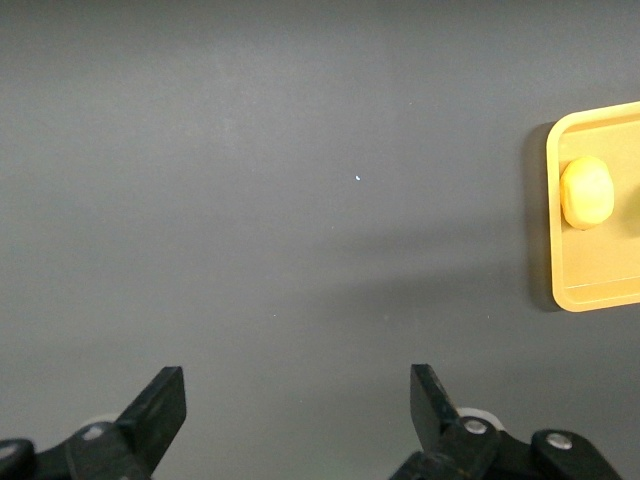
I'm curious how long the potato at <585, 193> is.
4 in
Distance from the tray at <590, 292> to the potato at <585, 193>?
6 in
